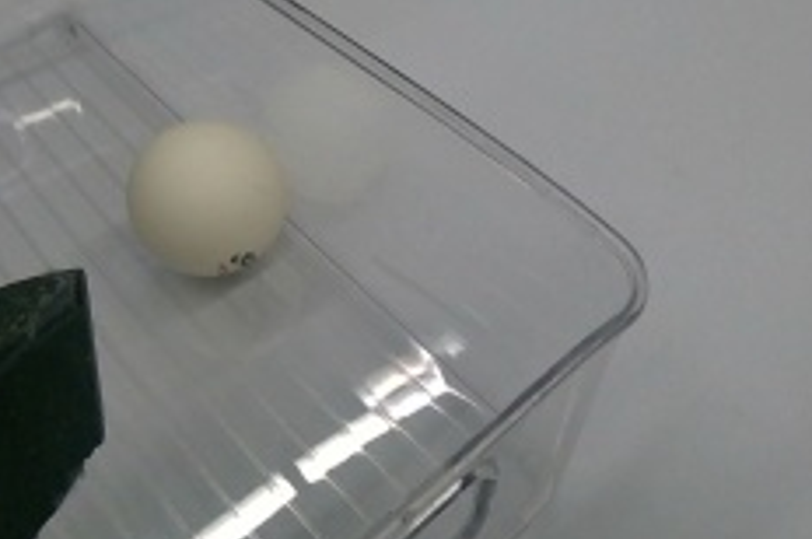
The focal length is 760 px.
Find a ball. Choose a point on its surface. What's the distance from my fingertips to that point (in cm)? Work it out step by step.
Where the fingertips would meet: pixel (467, 299), depth ≈ 11.4 cm
Ball: pixel (208, 197), depth ≈ 19.4 cm
Ahead = object depth - fingertip depth = 19.4 - 11.4 = 8.0 cm
Right of the fingertips ≈ -5.9 cm
Down from the fingertips ≈ -2.1 cm
Total distance = √(ahead² + right² + down²) = √(8.0² + (-5.9)² + (-2.1)²) = 10.2 cm
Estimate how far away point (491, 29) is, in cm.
29.1
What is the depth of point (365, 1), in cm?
30.3
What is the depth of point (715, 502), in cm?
17.5
